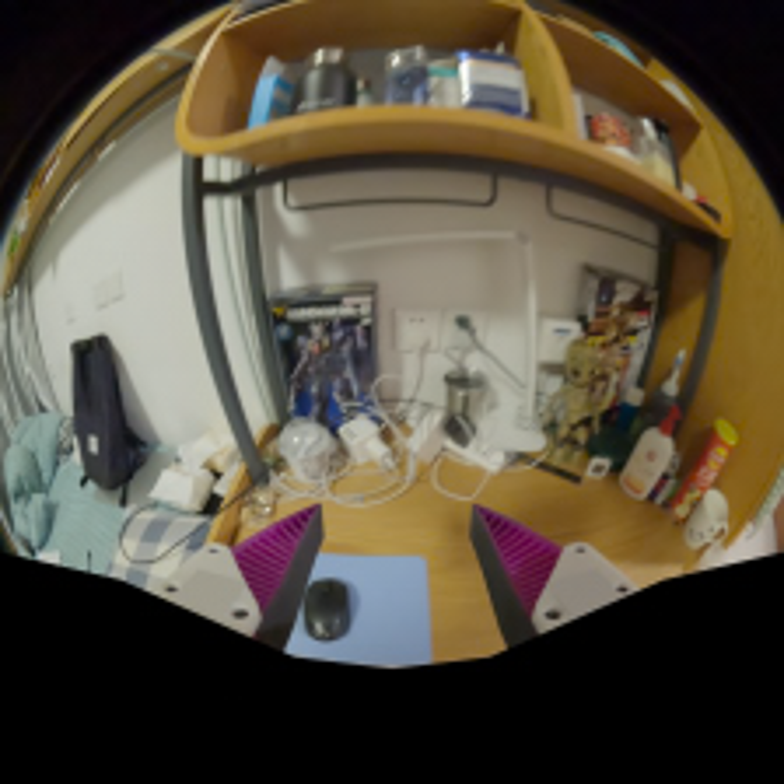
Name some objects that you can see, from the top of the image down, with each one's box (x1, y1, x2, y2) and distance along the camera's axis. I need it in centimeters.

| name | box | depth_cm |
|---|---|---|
| model kit box | [578, 266, 658, 402] | 47.1 |
| model kit box | [270, 284, 378, 430] | 53.4 |
| gold robot figurine | [542, 340, 616, 458] | 53.0 |
| white power adapter | [410, 410, 448, 466] | 53.0 |
| white power adapter | [340, 416, 396, 472] | 55.9 |
| blue mouse pad | [284, 553, 430, 665] | 31.8 |
| black computer mouse | [304, 578, 350, 640] | 31.2 |

